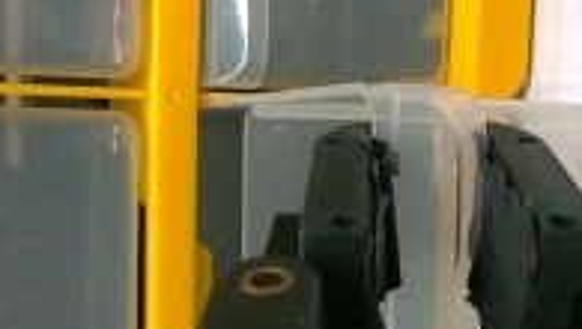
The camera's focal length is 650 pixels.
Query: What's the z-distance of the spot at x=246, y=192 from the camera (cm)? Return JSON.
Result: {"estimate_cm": 17.6}
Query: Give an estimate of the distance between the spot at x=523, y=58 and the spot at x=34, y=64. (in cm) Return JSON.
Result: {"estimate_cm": 14.2}
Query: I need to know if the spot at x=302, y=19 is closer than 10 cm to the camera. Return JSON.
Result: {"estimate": false}
